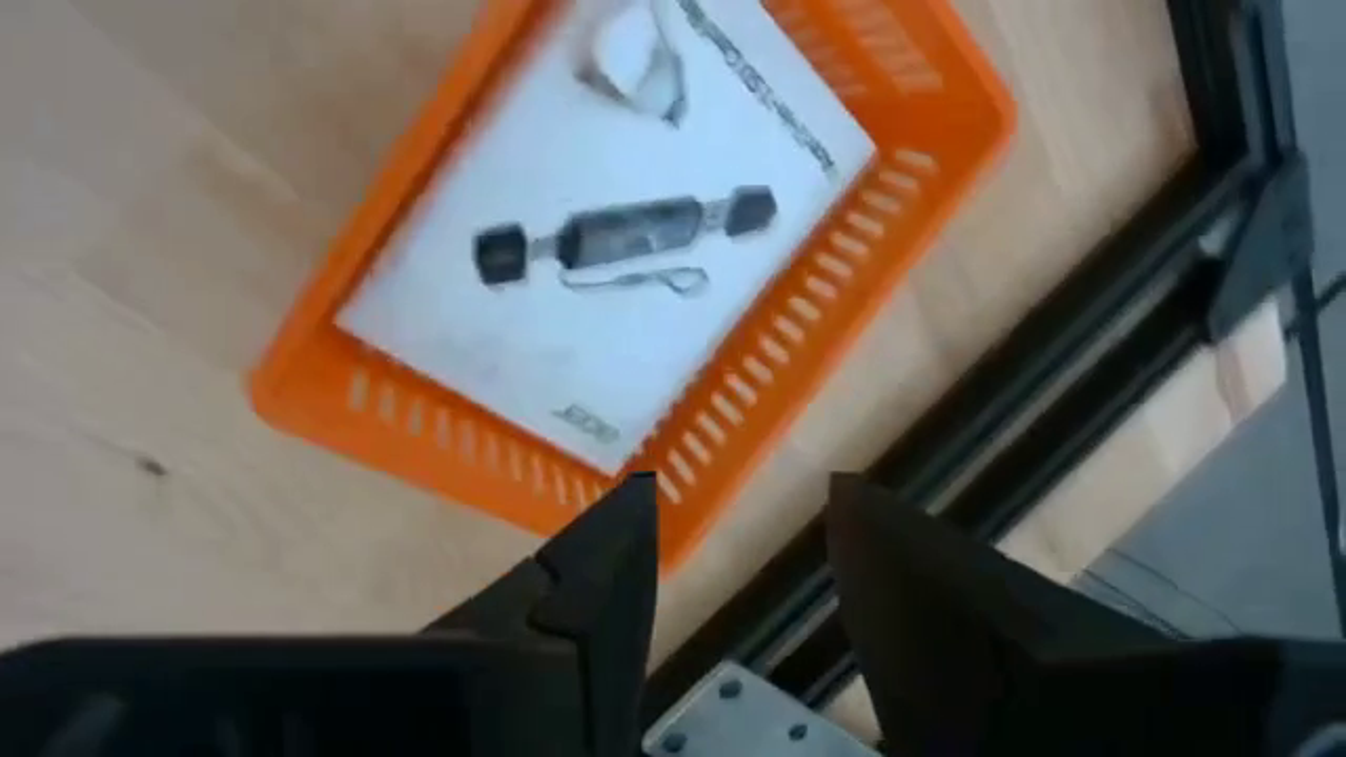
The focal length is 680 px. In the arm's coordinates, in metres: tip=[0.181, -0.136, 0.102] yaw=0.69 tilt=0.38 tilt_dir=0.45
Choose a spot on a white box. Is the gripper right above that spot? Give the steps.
White box: at (577, 360)
Going straight down, the gripper lands at: (576, 295)
Offset right in the image ≈ -0.002 m
Offset up in the image ≈ -0.021 m
Image right, in the arm's axes = (cos(yaw), sin(yaw)) = (cos(0.69), sin(0.69)) = (0.771, 0.637)
Image up, in the arm's axes = (-sin(yaw), cos(yaw)) = (-0.637, 0.771)
Move = offset right × image right + offset up × image up = -0.002 × (0.771, 0.637) + (-0.021) × (-0.637, 0.771) = (0.012, -0.017) m
Goal = tip + move = (0.181, -0.136) + (0.012, -0.017) = (0.193, -0.153) m
Length of the move = √(0.012² + (-0.017)²) = 0.021 m
Lined up (within 0.02 m)? 0.021 ≥ 0.02, so no
